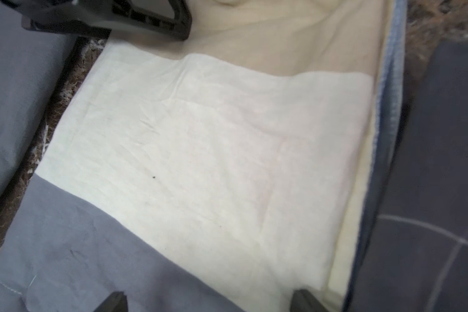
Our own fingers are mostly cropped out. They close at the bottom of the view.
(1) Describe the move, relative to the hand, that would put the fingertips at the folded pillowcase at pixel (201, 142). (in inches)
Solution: Roughly 0.2in to the left, 2.0in up and 2.5in forward.
